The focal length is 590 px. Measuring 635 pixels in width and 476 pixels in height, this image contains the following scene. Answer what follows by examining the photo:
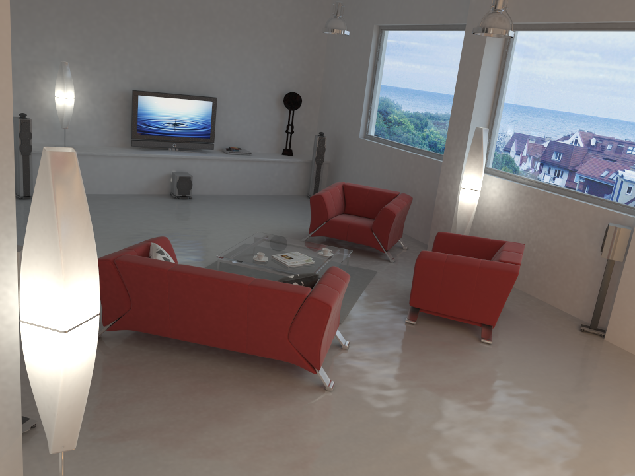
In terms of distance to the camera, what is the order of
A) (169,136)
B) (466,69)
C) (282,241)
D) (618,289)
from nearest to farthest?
(618,289), (282,241), (466,69), (169,136)

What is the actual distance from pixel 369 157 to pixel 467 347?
497cm

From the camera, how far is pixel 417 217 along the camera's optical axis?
8526 mm

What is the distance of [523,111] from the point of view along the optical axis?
22.7 feet

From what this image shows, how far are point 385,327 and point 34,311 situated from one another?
3529 mm

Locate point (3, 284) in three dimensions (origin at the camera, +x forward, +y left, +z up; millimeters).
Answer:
(2609, 1389, -205)

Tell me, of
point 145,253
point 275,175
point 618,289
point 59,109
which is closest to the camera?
point 145,253

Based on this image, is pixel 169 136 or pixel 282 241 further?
pixel 169 136

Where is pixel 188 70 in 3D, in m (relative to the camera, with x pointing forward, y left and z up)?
(9.67, 2.12, 2.75)

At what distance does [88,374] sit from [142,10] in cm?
783

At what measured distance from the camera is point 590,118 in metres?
6.15

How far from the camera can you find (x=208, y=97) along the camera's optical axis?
9.71 metres

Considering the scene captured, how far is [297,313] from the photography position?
406cm

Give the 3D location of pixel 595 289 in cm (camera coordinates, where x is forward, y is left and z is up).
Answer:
(602, -287, -53)

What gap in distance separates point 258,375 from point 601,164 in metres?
4.19

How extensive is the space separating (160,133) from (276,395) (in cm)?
652

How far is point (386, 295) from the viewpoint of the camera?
245 inches

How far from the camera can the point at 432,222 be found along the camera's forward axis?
7939mm

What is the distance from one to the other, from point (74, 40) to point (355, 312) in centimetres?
624

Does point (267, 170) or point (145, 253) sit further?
point (267, 170)

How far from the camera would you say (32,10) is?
8.41m

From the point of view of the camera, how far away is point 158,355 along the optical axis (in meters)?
4.44

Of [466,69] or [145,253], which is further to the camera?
[466,69]
